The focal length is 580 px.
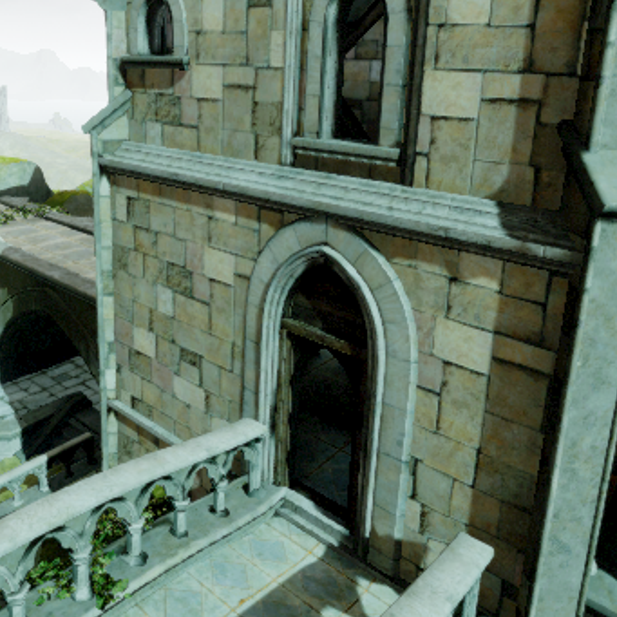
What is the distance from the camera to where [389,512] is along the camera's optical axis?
7.59 meters

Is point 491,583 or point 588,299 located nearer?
point 588,299

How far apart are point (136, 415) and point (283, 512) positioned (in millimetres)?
3411

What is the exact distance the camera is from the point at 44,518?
5.70 m

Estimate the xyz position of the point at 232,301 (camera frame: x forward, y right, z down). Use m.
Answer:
(8.37, -1.11, -0.14)

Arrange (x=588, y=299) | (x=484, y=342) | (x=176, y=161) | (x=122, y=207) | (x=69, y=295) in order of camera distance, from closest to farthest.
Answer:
(x=588, y=299) → (x=484, y=342) → (x=176, y=161) → (x=122, y=207) → (x=69, y=295)

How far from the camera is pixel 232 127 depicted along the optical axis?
7.73 metres

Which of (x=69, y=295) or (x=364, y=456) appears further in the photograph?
(x=69, y=295)

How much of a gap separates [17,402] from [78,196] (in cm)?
1121

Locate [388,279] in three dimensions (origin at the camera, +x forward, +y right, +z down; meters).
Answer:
(6.63, 0.88, -0.36)

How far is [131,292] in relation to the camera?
32.3 feet

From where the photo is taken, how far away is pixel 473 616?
6962mm

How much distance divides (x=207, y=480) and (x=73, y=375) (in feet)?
43.3

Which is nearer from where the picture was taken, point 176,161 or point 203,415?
point 176,161

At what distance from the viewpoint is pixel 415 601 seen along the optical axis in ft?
18.3

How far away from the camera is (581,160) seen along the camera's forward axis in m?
5.05

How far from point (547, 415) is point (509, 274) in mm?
1424

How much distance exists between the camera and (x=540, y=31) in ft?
16.9

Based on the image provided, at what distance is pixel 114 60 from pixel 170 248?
3.20 metres

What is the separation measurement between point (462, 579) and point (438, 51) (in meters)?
5.15

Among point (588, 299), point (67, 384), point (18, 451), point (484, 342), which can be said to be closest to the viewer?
point (588, 299)

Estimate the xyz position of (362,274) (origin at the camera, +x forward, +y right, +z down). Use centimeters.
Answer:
(682, 62, -44)

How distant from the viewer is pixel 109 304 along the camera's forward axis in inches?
404
